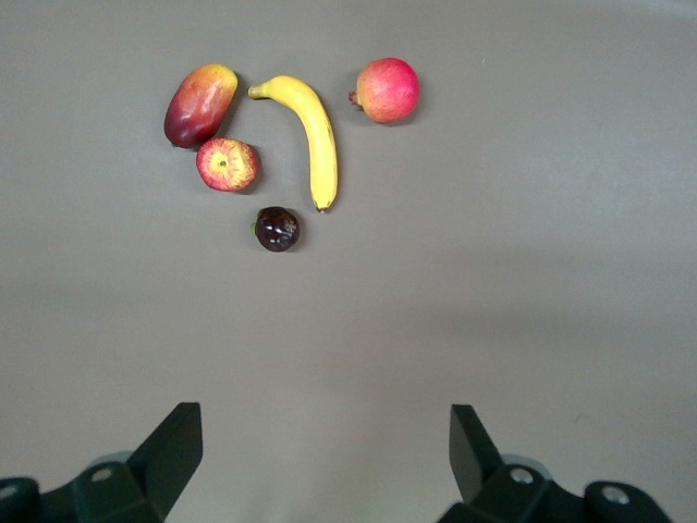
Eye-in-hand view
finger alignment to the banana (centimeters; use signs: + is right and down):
(-4.2, -20.2)
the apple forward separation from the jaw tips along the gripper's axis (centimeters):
38.2
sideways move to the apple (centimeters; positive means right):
-14.8
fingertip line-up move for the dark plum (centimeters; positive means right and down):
(-8.6, -7.6)
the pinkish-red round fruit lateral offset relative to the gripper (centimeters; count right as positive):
+5.1
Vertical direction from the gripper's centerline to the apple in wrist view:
up
